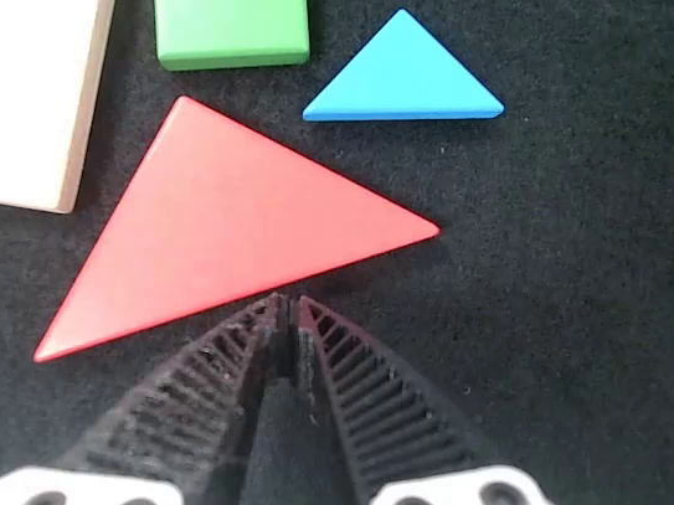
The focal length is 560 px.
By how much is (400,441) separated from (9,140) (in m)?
0.110

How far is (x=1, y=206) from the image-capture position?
0.133 metres

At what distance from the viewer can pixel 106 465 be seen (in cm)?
8.3

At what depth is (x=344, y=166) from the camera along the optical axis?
13.8 cm

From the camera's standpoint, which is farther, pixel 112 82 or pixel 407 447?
pixel 112 82

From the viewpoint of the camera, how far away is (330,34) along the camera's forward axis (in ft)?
0.451

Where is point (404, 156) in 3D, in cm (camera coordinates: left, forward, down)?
(-1.6, 13.8, -2.4)

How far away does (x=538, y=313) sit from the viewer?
0.138 metres

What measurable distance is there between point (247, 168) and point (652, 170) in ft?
0.324

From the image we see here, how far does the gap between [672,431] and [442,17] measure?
0.377 feet

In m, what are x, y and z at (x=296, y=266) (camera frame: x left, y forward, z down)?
(0.009, 0.130, 0.003)

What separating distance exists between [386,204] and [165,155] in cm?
5.2

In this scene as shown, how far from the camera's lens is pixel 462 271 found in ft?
0.452

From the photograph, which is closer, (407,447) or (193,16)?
(407,447)

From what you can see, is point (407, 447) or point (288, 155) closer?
point (407, 447)

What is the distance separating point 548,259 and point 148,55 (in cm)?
11.0

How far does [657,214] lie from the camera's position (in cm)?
14.0

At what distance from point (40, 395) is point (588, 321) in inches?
5.17

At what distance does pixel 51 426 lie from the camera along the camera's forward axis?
132 mm

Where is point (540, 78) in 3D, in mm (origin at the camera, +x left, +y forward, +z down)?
(-50, 139, -43)

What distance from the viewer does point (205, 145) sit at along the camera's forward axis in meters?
0.129
